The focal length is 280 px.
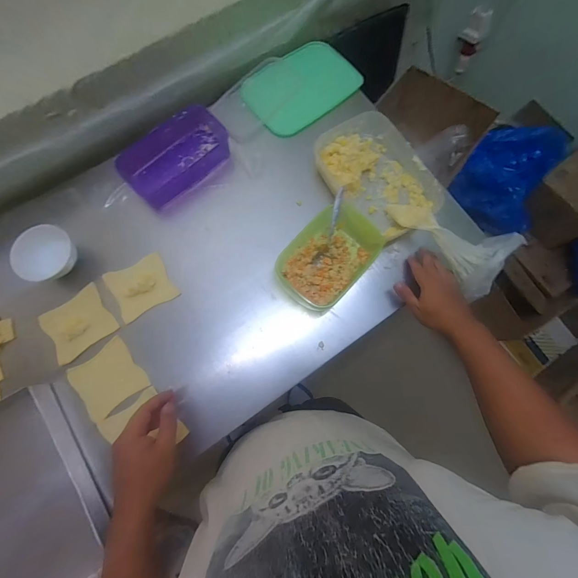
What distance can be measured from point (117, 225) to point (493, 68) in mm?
1911

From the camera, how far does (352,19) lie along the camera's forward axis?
0.683 metres

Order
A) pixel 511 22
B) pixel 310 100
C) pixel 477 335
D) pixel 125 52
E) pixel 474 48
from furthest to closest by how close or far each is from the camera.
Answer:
pixel 511 22 > pixel 474 48 > pixel 310 100 > pixel 125 52 > pixel 477 335

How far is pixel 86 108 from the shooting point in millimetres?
528

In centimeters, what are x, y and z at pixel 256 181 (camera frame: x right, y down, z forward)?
(-7.0, -22.9, 59.9)

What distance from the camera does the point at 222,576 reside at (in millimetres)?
218

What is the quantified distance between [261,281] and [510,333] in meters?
0.915

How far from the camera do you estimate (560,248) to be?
45.15 inches

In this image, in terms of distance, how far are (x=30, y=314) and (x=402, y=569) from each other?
2.248 feet

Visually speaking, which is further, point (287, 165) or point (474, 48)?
point (474, 48)

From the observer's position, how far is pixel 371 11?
27.16 inches

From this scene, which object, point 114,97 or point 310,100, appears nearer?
point 114,97

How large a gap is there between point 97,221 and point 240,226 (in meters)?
0.296

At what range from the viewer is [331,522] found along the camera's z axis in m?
0.235

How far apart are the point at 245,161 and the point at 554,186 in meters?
1.207

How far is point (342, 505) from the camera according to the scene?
0.247 metres

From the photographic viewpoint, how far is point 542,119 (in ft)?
4.278

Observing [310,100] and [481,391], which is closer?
[481,391]

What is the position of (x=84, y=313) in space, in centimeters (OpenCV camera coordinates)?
(-37.8, 4.5, 52.1)

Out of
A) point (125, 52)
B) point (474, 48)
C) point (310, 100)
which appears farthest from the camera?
point (474, 48)

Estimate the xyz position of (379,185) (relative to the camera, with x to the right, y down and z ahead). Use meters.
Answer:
(0.193, -0.221, 0.602)

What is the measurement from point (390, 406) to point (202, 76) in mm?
853

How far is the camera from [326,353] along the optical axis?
1.725 feet
